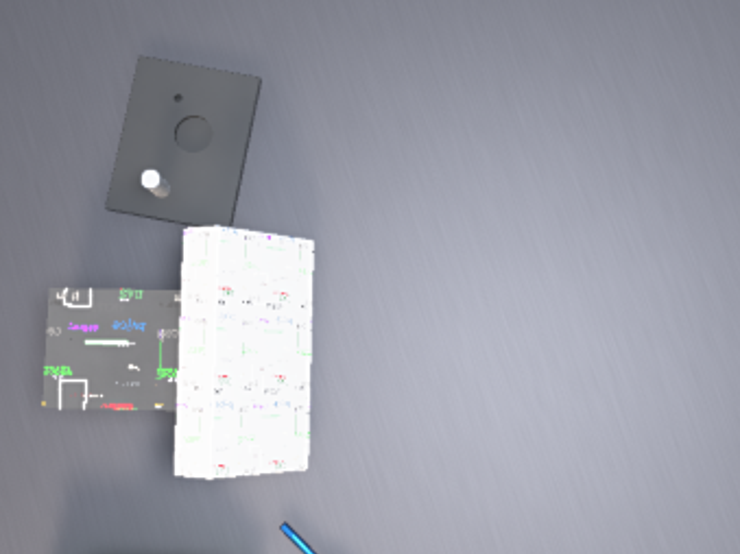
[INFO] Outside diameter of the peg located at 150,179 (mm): 12
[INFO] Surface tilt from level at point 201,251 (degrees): 37
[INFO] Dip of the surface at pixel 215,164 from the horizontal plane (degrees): 0
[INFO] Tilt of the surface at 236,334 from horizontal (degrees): 53
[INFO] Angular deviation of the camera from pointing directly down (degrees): 4
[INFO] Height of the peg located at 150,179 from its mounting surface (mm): 43
